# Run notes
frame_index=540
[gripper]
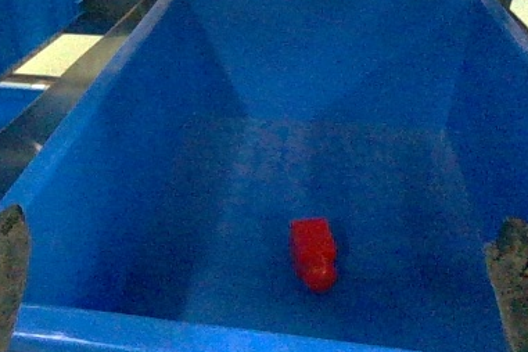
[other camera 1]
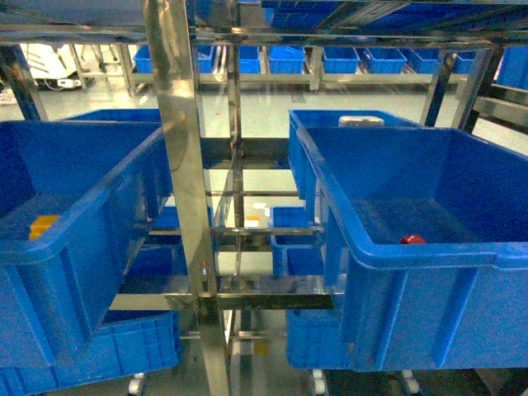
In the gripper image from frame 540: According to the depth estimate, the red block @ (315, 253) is 45.2 centimeters from the camera.
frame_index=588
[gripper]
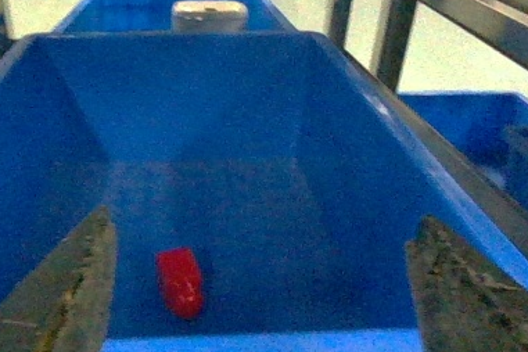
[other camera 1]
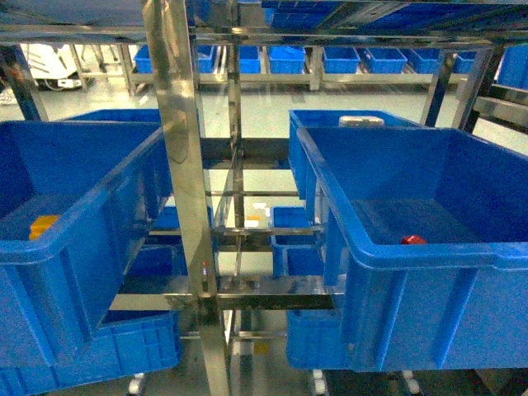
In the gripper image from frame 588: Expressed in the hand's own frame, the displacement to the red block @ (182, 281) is 3.6 centimeters left, 29.1 centimeters down and 24.5 centimeters forward.
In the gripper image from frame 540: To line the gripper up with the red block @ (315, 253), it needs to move 7.3 centimeters right.
